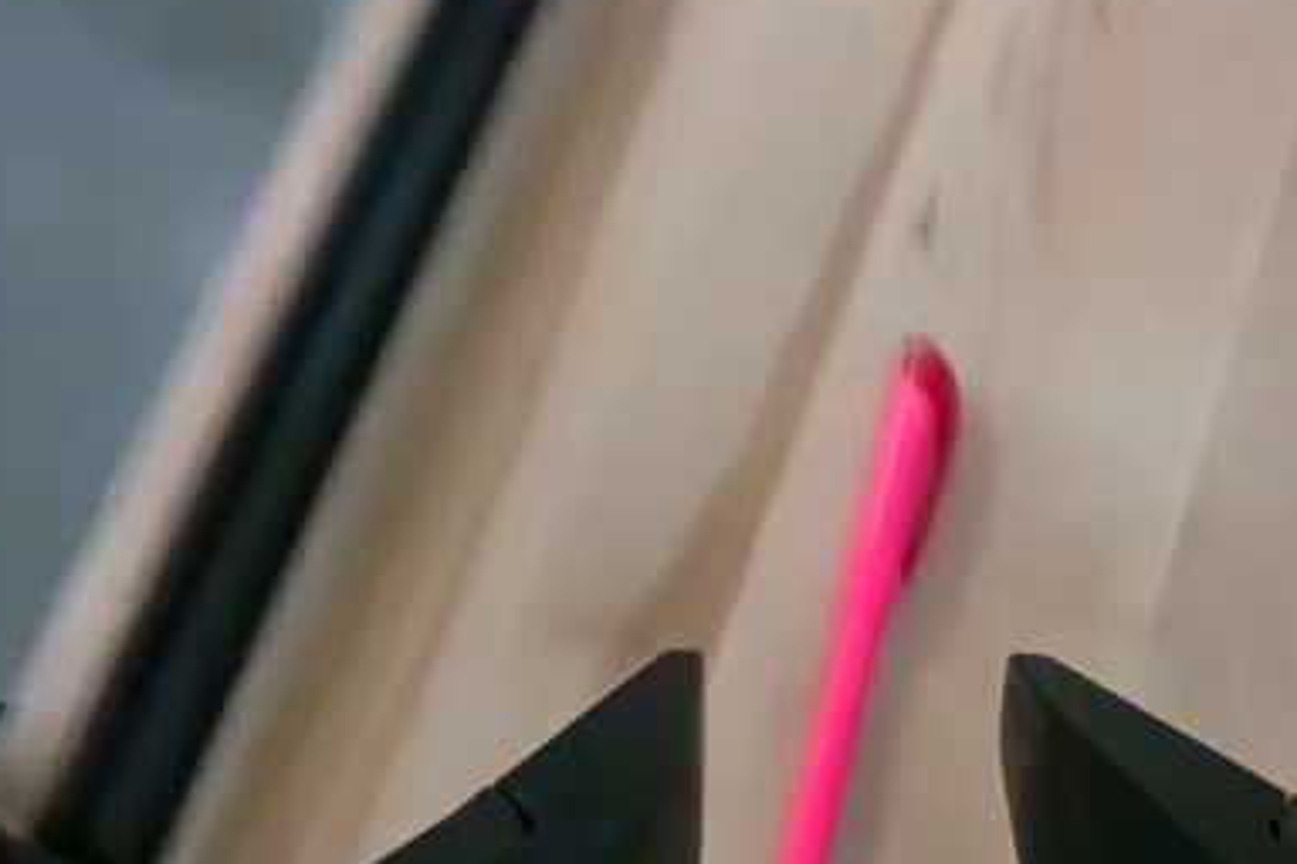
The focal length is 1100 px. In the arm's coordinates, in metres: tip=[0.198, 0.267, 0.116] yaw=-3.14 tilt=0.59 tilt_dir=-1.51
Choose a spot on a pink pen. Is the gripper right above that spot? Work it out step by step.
Pink pen: at (919, 425)
Spot straight below the gripper: (846, 749)
Gap right in the picture ≈ 0.017 m
Gap up in the picture ≈ 0.070 m
Picture right, in the arm's axes = (cos(yaw), sin(yaw)) = (cos(-3.14), sin(-3.14)) = (-1.000, -0.002)
Picture up, in the arm's axes = (-sin(yaw), cos(yaw)) = (0.002, -1.000)
Move = gap right * picture right + gap up * picture up = 0.017 * (-1.000, -0.002) + 0.070 * (0.002, -1.000) = (-0.017, -0.070) m
Goal = tip + move = (0.198, 0.267) + (-0.017, -0.070) = (0.181, 0.197) m
Length of the move = sqrt((-0.017)^2 + (-0.070)^2) = 0.072 m
Lined up (within 0.02 m)? 0.072 >= 0.02, so no
